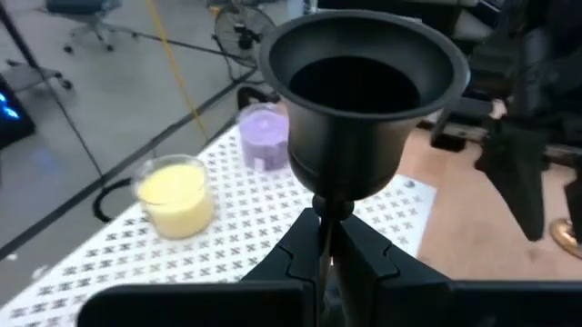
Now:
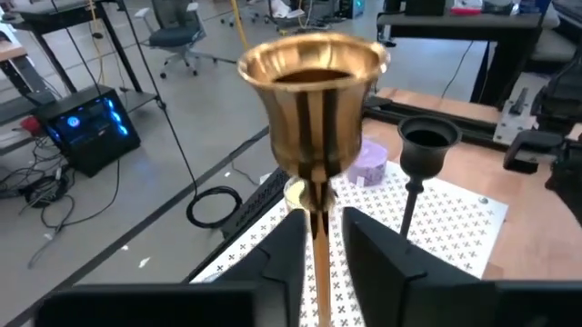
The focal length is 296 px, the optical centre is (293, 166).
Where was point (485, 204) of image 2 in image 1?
[411, 189]
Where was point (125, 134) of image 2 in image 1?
[13, 118]
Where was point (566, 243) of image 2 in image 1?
[488, 225]
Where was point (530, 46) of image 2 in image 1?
[451, 27]
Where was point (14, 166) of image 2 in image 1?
out of view
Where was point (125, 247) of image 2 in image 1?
[11, 256]
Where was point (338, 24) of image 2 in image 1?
[272, 4]
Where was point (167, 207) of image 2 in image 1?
[73, 203]
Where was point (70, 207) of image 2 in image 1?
out of view
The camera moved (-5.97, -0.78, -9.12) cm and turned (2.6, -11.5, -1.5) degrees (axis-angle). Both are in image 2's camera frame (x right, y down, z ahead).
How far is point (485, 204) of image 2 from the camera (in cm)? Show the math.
Same point in image 1: (411, 189)
Lens distortion: small
Without the rotation = (411, 189) rotated by (-2.6, 11.5, 1.5) degrees = (487, 210)
Shift in y = 210 − 204 = 6 px, too small to triangulate
Depth by eye ≈ 33.0 cm
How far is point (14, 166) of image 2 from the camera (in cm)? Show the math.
Same point in image 1: out of view, so can't triangulate
Depth by eye ≈ 214.3 cm
